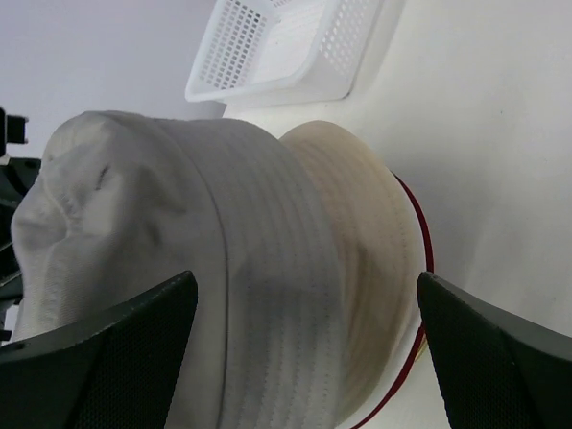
A puck slides from the cream hat at [378, 226] horizontally toward the left border of the image. Will it go over the image's central vertical line?
yes
Drawing a vertical line through the white hat at [137, 201], how many of the cream hat at [378, 226] and the white hat at [137, 201] lie strictly to its right in the picture: none or one?
one
